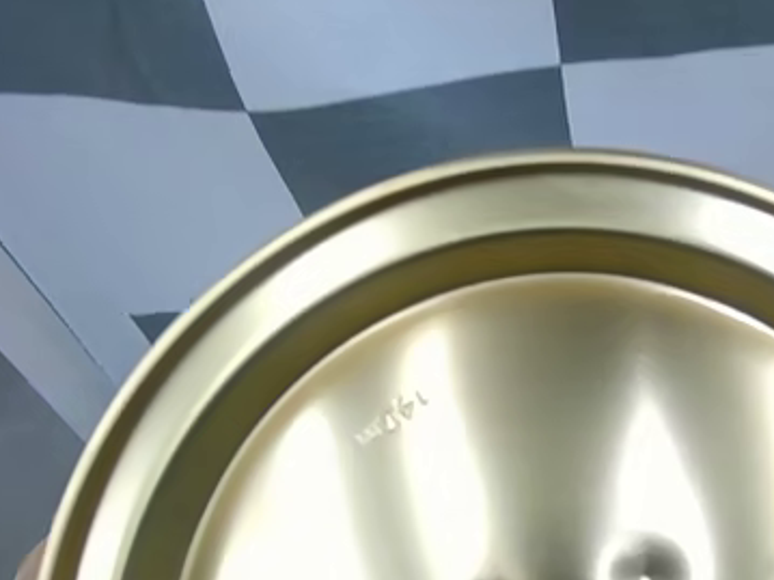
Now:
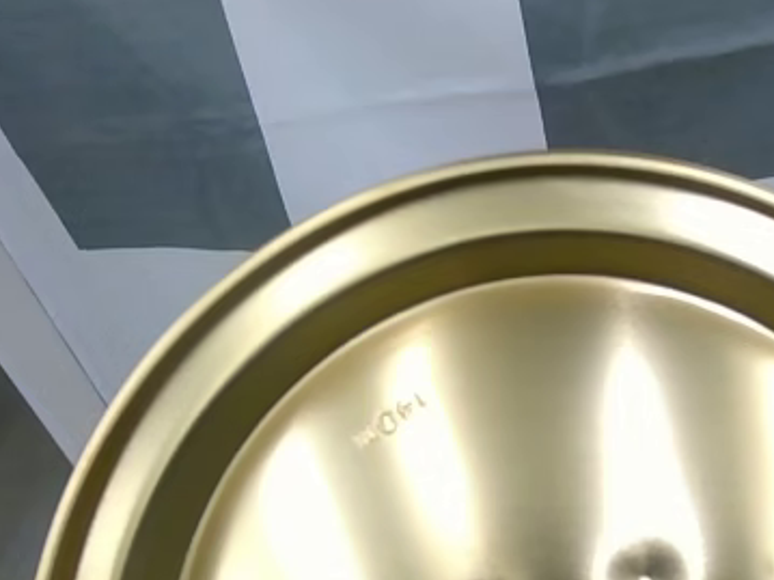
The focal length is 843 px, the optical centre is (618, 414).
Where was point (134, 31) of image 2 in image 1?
out of view
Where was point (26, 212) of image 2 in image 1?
out of view
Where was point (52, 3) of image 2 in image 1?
out of view
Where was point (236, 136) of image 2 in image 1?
out of view
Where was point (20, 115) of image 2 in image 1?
out of view
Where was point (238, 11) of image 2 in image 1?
out of view
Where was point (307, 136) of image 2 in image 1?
out of view
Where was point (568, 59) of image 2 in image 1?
out of view
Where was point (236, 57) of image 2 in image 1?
out of view
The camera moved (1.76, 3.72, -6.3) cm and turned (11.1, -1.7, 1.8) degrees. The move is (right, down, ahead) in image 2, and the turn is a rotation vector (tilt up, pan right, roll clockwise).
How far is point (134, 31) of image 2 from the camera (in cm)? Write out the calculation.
In image 1: out of view, so can't triangulate
Estimated depth ≈ 44.4 cm
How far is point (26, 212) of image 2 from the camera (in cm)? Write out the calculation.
In image 1: out of view, so can't triangulate
Estimated depth ≈ 50.2 cm
